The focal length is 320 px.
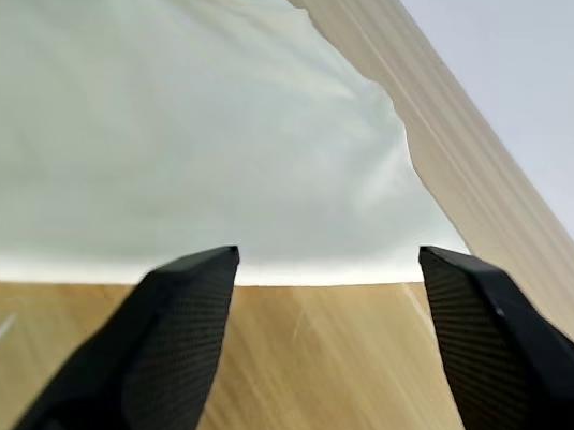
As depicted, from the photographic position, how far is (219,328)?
0.278ft

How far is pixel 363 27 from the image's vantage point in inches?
16.77

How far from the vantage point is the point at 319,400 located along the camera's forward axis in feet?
0.52

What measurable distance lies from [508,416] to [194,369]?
6.2 cm

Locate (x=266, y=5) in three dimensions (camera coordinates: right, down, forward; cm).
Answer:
(-1.9, -19.3, 31.2)

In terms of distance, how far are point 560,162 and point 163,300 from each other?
2.041 feet

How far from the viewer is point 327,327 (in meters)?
0.18

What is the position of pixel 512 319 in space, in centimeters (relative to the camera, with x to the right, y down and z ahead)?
(4.2, 1.9, 5.8)

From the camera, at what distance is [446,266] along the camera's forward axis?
0.08 m

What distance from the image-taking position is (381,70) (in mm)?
406

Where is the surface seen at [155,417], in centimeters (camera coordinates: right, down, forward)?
(-2.5, 3.8, 6.1)

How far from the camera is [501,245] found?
35.5 centimetres

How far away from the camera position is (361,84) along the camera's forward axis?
33.9 cm

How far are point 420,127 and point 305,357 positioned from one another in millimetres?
326

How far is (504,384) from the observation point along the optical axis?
56 millimetres
